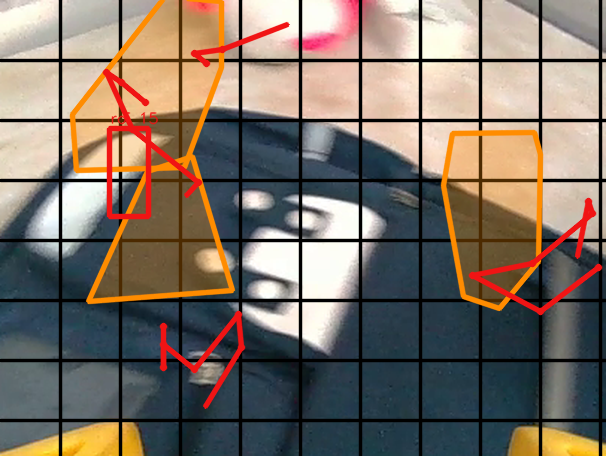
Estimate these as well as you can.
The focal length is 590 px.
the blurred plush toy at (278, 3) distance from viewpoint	0.524 m
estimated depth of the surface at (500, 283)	0.308 m
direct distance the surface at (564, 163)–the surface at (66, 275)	0.427 m
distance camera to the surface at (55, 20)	0.568 m
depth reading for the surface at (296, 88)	0.555 m
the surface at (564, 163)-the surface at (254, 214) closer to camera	the surface at (254, 214)
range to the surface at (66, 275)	0.309 m
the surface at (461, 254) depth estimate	0.324 m
